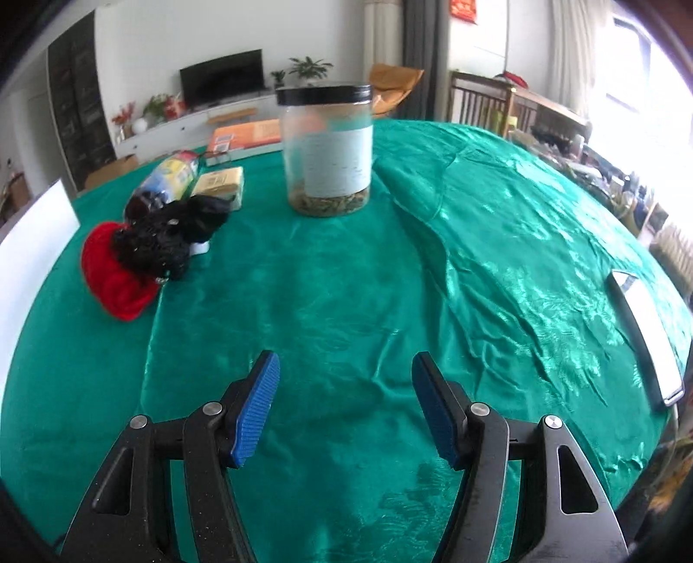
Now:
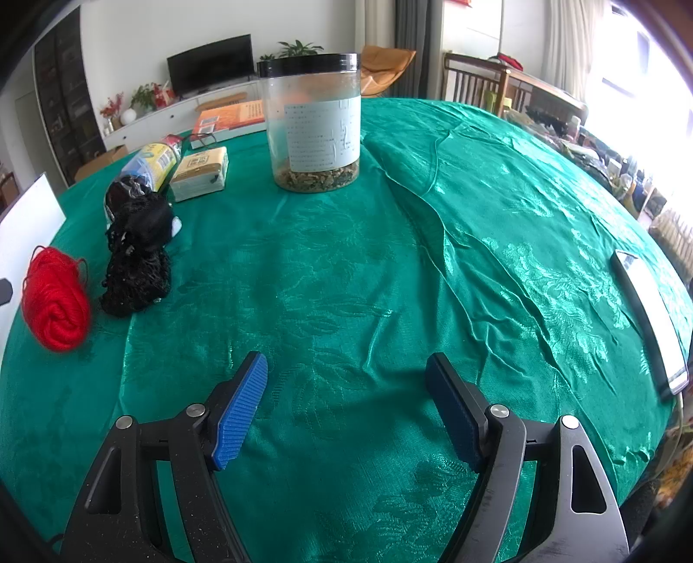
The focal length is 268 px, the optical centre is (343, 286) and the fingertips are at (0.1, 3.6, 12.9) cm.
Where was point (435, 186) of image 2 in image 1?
[440, 212]
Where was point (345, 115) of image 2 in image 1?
[358, 144]
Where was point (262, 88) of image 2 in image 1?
[278, 112]
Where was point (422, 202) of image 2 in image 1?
[427, 229]
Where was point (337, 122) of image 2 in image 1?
[350, 151]
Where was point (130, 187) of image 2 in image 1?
[150, 202]
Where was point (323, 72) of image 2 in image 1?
[338, 103]
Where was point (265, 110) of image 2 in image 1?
[283, 136]
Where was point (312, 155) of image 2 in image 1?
[326, 182]
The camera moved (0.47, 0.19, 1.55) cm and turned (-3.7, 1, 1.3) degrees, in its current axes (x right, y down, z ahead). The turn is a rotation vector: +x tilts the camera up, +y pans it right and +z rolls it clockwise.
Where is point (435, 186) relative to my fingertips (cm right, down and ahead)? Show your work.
In image 1: (440, 212)
Lens distortion: small
Without the rotation = (440, 212) rotated by (3.7, -1, -1.3) degrees = (435, 191)
Parallax in y = 191 - 186 = 5 px, too small to triangulate
Estimated depth ≈ 22.5 cm
Right of the camera ≈ 8.5 cm
Down from the camera ≈ -9.2 cm
Offset = (right, down, depth) - fingertips = (8.5, -9.2, 22.5) - (0.1, 3.6, 12.9) = (8.4, -12.8, 9.6) cm
Between the fingers? no
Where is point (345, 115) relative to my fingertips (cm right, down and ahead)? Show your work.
In image 1: (358, 144)
Lens distortion: too large to triangulate
Estimated depth ≈ 17.7 cm
Right of the camera ≈ 0.2 cm
Down from the camera ≈ -13.2 cm
Offset = (right, down, depth) - fingertips = (0.2, -13.2, 17.7) - (0.1, 3.6, 12.9) = (0.1, -16.8, 4.8) cm
Between the fingers? no
